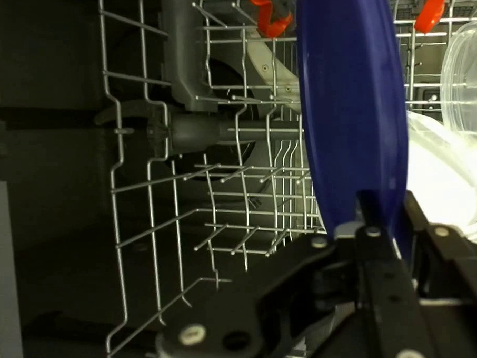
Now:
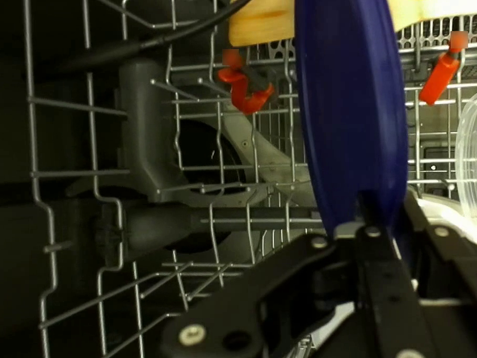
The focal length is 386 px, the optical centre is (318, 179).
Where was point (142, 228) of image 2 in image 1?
[182, 129]
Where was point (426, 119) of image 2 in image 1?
[421, 50]
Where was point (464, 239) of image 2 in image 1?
on the gripper
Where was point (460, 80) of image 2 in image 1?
[452, 15]
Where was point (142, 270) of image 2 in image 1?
[179, 168]
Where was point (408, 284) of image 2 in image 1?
on the gripper
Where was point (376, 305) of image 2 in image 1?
on the gripper
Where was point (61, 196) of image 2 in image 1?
[89, 125]
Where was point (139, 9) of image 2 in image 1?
out of view
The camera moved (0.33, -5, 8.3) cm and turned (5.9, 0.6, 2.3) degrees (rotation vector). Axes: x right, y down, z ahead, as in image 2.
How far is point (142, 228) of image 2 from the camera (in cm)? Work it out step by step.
In image 1: (182, 129)
Lens distortion: small
Without the rotation = (182, 129) rotated by (-5.9, -0.6, -2.3) degrees = (177, 174)
Shift in y = 174 - 228 = -54 px
Pixels from centre = 174 - 179 = -5 px
Depth = (focal length · move down - pixels from centre · move ahead) / shift = (386 · (-5) - (-5) · 8.3) / (-54) = (-1930 - (-41.5)) / (-54) = -1888.5 / (-54) = 35.0 cm
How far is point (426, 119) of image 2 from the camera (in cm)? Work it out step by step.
In image 1: (421, 50)
Lens distortion: small
Without the rotation = (421, 50) rotated by (-5.9, -0.6, -2.3) degrees = (409, 89)
Shift in y = 89 - 119 = -30 px
Pixels from centre = 89 - 179 = -90 px
Depth = (focal length · move down - pixels from centre · move ahead) / shift = (386 · (-5) - (-90) · 8.3) / (-30) = (-1930 - (-747)) / (-30) = -1183 / (-30) = 39.4 cm
